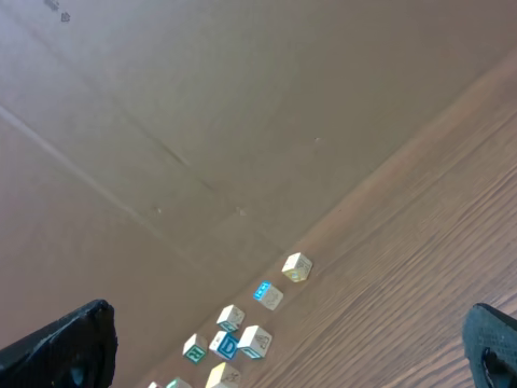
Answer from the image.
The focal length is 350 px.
For a straight-on approach to the pale cube near (222, 372), what lateral and vertical repositioning does the gripper need first? Reply in plain English. Needs 9.9 cm left and 32.8 cm down to point at the pale cube near (222, 372).
What's the left-right and up-down distance between where the gripper is pointing and the picture cube near (255, 338)? Reply in plain English. 5.8 cm left and 30.3 cm down in the tool frame.
18 cm forward along the gripper axis — would that still leave it short of the pale cube near (222, 372)? (Y/N) Y.
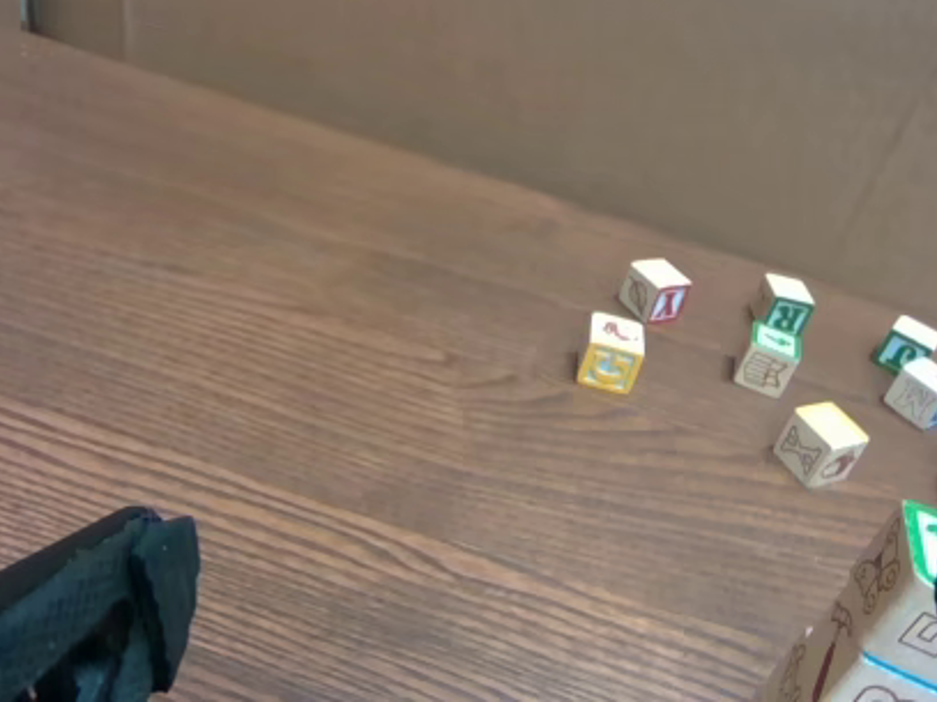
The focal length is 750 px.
10 cm forward along the gripper axis — would that still leave it short of the picture cube near (615, 334)? (Y/N) Y.
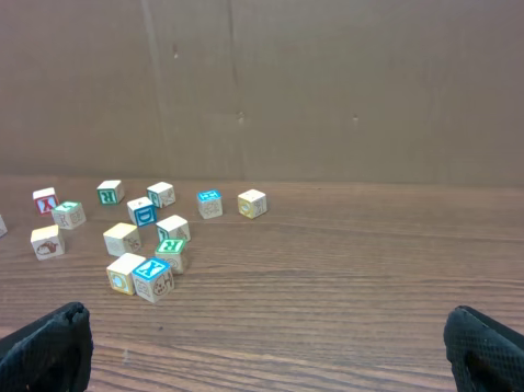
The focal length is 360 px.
10 cm forward along the gripper axis — would that still leave it short of the cream picture cube near (120, 271)? (Y/N) Y.
